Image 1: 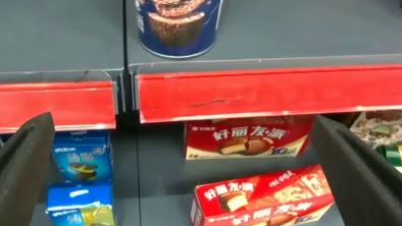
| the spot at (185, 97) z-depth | 26.6 cm. |
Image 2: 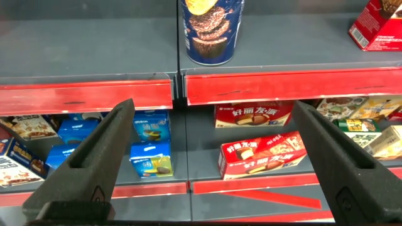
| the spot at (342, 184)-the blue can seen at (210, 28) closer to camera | The spot at (342, 184). |
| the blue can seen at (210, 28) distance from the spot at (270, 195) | 69.6 cm. |
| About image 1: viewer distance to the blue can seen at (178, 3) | 23.3 cm. |
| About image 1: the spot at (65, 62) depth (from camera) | 25.8 cm. |
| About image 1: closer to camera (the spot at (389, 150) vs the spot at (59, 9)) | The spot at (59, 9). |
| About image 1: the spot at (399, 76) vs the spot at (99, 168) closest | The spot at (399, 76). |
